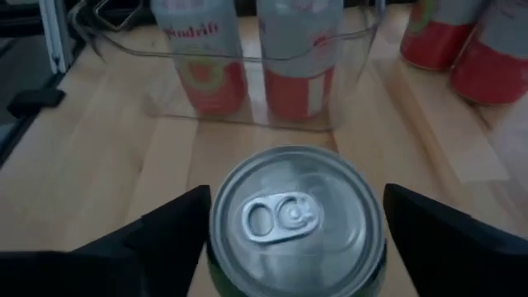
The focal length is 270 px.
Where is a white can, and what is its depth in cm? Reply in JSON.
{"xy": [196, 21], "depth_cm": 20.1}
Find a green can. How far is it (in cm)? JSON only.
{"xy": [295, 244], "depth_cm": 8.4}
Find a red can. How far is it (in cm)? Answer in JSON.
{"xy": [490, 71], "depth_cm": 23.9}
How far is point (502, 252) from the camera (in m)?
0.057
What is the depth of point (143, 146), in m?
0.274
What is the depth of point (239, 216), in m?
0.091
